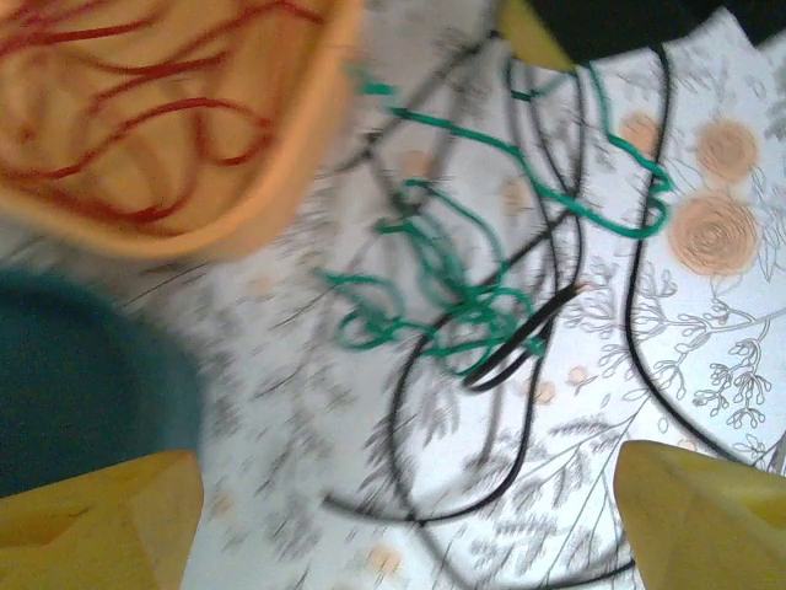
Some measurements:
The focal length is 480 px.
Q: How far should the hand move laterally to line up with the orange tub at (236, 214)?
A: 5.6 centimeters to the left
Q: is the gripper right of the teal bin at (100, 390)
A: Yes
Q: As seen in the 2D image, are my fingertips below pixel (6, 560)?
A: No
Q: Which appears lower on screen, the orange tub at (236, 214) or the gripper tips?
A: The gripper tips
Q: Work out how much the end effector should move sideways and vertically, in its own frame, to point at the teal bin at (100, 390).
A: 13.7 centimeters to the left / 6.0 centimeters down
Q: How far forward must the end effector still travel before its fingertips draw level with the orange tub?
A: Around 8.6 centimeters
